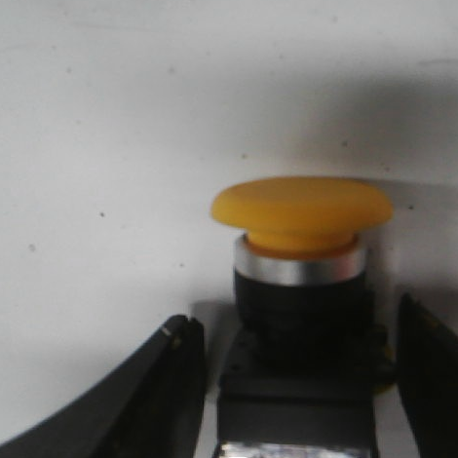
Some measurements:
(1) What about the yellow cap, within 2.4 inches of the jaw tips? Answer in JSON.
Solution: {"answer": true}
